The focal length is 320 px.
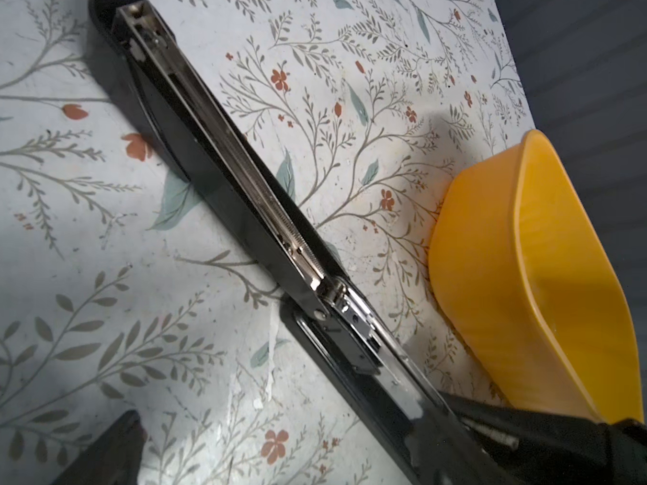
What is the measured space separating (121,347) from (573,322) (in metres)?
0.43

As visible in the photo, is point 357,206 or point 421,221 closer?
point 357,206

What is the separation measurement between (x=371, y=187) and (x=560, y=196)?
19.0 cm

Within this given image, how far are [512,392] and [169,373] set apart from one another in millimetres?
263

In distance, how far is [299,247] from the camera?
0.14m

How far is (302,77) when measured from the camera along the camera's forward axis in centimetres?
20.3

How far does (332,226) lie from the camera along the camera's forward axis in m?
0.20

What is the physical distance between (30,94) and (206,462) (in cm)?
14.7

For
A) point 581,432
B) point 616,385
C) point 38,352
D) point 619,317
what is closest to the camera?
point 38,352

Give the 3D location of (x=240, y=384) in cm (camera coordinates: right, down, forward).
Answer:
(-3.8, 5.9, 14.0)

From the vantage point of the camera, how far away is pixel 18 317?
9.1 cm

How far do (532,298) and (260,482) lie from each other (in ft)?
0.55

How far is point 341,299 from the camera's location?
15.1 centimetres

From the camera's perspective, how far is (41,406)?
9.2 cm

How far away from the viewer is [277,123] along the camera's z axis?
0.595 feet

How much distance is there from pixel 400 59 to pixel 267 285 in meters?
0.23

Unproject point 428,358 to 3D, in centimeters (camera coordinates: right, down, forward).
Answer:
(7.1, 7.5, 23.6)

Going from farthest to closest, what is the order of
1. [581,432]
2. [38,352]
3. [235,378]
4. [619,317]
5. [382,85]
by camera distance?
[619,317]
[382,85]
[581,432]
[235,378]
[38,352]

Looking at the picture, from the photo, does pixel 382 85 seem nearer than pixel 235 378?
No

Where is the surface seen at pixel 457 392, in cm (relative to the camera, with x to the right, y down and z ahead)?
(9.5, 10.2, 25.1)

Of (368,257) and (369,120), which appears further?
(369,120)

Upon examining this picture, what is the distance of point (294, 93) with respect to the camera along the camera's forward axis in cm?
19.6

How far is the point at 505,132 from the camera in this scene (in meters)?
0.43
